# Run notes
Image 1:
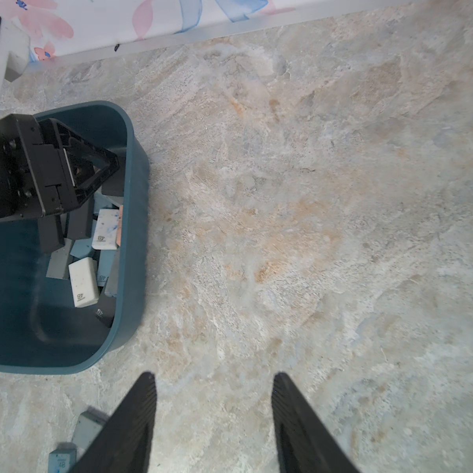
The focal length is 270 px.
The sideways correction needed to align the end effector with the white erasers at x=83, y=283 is 14.0 cm to the left.
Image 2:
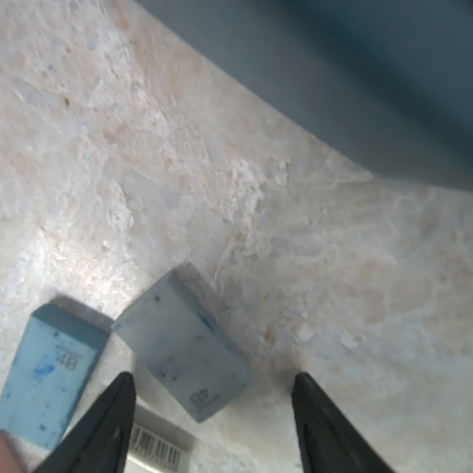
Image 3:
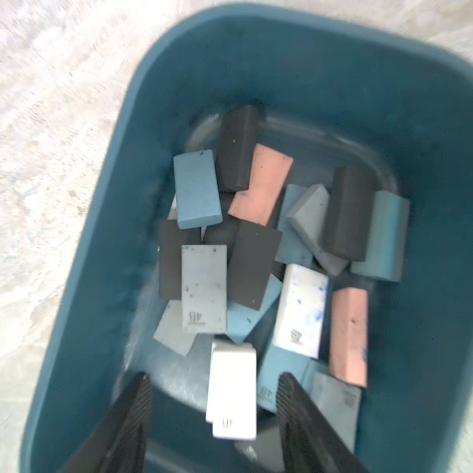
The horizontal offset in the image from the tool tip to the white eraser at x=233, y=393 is 0.9 cm to the right.
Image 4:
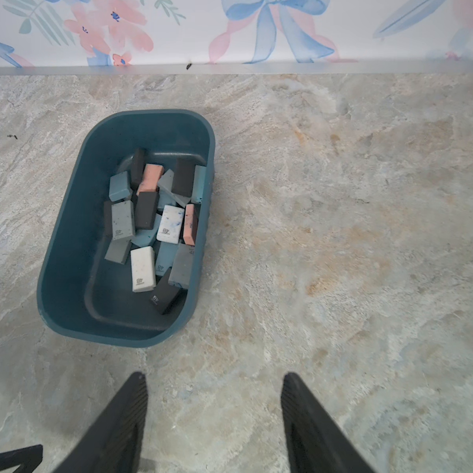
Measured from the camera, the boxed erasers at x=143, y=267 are 30.0 cm away.
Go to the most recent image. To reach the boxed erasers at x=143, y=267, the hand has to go left.
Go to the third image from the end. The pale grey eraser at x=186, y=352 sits 2.1 cm from the gripper's fingertips.
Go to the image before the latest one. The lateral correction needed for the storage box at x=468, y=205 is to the right.
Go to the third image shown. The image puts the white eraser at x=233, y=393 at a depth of 14.8 cm.
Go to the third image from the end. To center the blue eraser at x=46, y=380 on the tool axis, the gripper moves 5.8 cm to the left and 0.7 cm up.
